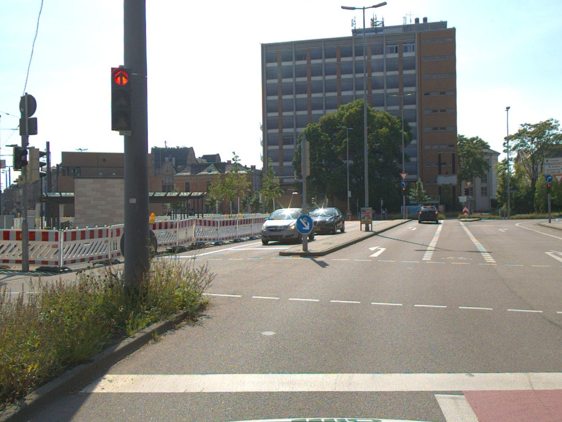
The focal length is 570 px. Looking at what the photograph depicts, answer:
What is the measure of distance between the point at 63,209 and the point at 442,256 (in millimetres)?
38822

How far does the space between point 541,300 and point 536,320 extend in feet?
5.76

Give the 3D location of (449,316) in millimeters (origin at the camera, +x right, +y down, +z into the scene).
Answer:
(2367, 1420, 7906)

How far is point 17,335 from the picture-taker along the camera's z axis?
4.74m

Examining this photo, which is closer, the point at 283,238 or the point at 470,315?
the point at 470,315

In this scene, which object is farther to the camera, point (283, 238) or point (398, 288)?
point (283, 238)

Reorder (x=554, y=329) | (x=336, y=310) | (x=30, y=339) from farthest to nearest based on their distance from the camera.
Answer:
(x=336, y=310), (x=554, y=329), (x=30, y=339)

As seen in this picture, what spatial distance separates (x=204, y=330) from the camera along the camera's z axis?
277 inches

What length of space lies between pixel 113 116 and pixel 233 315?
309cm

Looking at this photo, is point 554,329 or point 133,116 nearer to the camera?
point 554,329

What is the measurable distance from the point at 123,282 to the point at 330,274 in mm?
6593

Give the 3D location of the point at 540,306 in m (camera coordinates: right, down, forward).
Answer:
(4.09, 1.43, 8.79)

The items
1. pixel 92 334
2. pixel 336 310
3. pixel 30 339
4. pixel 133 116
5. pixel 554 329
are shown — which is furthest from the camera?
pixel 336 310

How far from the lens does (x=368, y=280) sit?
11.9m

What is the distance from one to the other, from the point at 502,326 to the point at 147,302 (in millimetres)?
4656

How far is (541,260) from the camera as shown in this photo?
16.1m

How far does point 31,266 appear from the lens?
58.7 ft

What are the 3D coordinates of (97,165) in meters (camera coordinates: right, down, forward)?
(-19.57, -4.65, 61.54)

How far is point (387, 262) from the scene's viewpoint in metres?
15.5

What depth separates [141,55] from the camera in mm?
7987

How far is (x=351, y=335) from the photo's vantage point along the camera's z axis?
6.87 m

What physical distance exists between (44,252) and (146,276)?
17744 mm

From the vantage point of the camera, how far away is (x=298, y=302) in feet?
30.2
